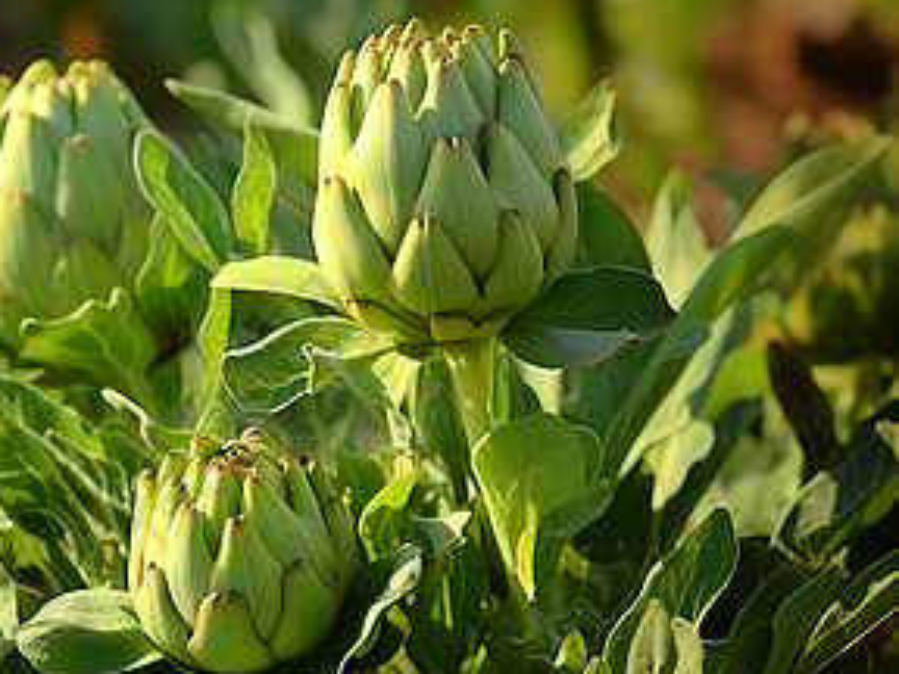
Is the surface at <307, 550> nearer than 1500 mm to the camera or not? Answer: yep
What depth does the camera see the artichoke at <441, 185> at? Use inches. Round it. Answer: 31 in from the camera.
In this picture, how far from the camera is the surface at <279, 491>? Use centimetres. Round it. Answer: Roughly 81 cm.
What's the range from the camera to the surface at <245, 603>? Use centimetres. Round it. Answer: Roughly 80 cm from the viewpoint.
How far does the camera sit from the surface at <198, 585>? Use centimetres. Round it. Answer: 80 cm, roughly.
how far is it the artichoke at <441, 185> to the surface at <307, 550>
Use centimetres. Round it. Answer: My estimate is 11 cm.
